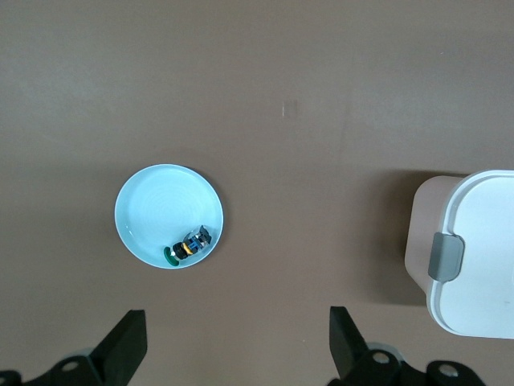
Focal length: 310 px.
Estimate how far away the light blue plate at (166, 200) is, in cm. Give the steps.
Real size ≈ 18.7 cm
Edges: (115, 216), (222, 216)
Size in pixels = 222 - 115 = 107 px
Depth = focal length · real size / size in pixels = 310 · 18.7 / 107 = 54.2 cm
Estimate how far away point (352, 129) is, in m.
0.525
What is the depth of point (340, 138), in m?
0.528
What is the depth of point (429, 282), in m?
0.437
